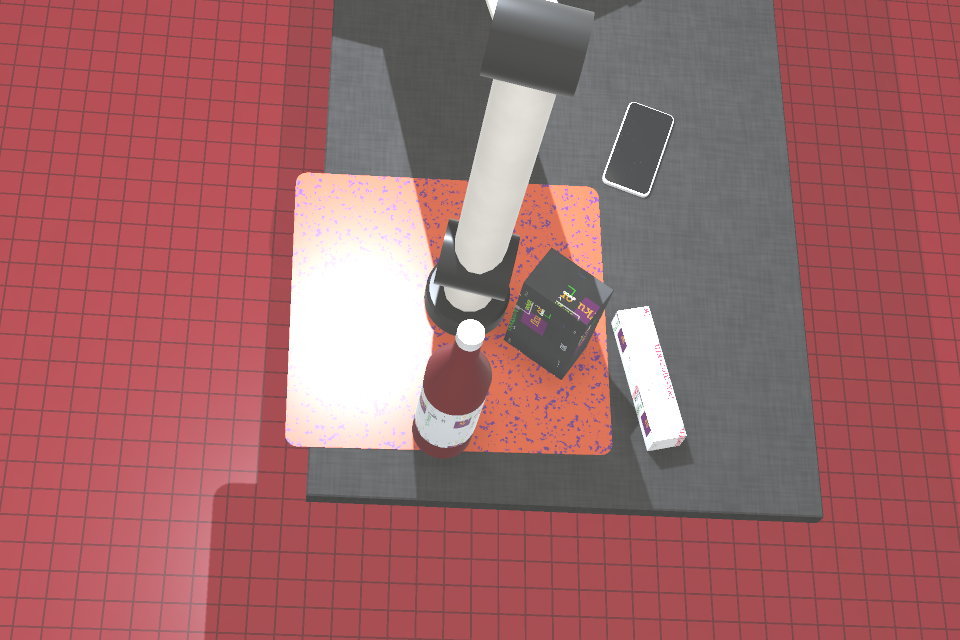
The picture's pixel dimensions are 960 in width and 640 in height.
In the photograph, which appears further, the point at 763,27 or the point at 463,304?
the point at 763,27

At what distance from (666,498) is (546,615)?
0.917 metres

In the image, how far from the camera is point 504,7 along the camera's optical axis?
1.332 meters

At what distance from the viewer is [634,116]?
205.3 cm

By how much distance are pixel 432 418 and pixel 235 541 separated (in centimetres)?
107.5

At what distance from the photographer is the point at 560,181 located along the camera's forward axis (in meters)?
2.003

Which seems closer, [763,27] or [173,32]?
[763,27]

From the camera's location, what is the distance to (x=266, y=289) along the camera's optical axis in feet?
9.463

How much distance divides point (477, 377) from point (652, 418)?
0.305m

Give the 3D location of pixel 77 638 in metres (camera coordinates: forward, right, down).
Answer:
(2.562, -0.705, 0.558)

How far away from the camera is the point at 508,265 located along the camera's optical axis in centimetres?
176.1

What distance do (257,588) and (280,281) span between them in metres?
0.617

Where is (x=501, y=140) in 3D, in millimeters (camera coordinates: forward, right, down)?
(1480, 22, -182)

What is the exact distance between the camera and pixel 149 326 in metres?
2.821

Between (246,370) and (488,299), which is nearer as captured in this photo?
(488,299)

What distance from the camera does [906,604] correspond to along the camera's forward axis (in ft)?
9.125

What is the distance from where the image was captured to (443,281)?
1.780m

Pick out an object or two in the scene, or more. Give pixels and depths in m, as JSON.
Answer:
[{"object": "bottle", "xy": [452, 393], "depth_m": 1.636}]
